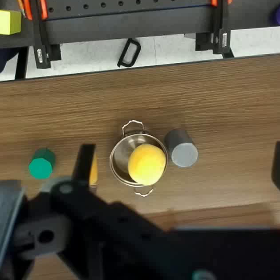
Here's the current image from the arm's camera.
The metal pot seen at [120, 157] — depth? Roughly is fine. Maybe 59 cm.
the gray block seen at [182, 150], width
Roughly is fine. I'd estimate 4 cm.
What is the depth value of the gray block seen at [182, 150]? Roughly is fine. About 54 cm.
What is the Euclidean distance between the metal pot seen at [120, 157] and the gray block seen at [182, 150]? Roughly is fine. About 12 cm apart.
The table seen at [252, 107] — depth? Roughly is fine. It's 58 cm away.
